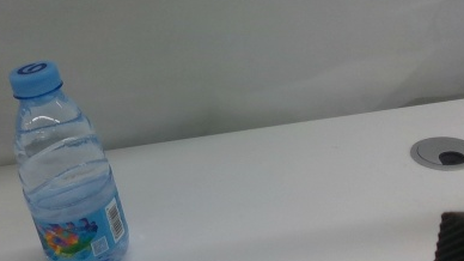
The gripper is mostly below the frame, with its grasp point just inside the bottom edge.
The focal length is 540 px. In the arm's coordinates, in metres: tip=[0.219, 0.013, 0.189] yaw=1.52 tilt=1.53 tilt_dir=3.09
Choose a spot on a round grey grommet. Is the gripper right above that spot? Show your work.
Round grey grommet: pixel (444, 150)
Spot straight below the gripper: below the picture
Error right in the picture ~ 0.200 m
Error up in the picture ~ 0.349 m
Picture right, in the arm's axes = (cos(yaw), sin(yaw)) = (cos(1.52), sin(1.52)) = (0.051, 0.999)
Picture up, in the arm's axes = (-sin(yaw), cos(yaw)) = (-0.999, 0.051)
Move = error right * picture right + error up * picture up = 0.200 * (0.051, 0.999) + 0.349 * (-0.999, 0.051) = (-0.338, 0.218) m
Goal = tip + move = (0.219, 0.013) + (-0.338, 0.218) = (-0.119, 0.231) m
Length of the move = sqrt((-0.338)**2 + 0.218**2) = 0.402 m
Lined up (within 0.02 m)? 0.402 >= 0.02, so no
